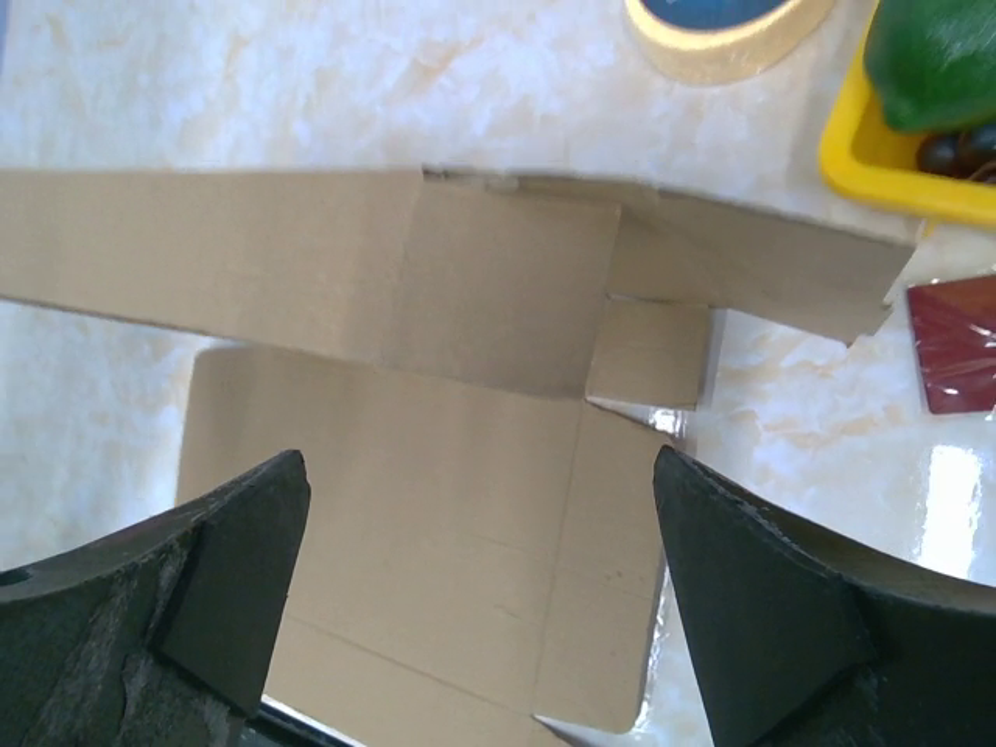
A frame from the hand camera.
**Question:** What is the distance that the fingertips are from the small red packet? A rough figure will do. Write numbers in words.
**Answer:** two hundred thirty-nine millimetres

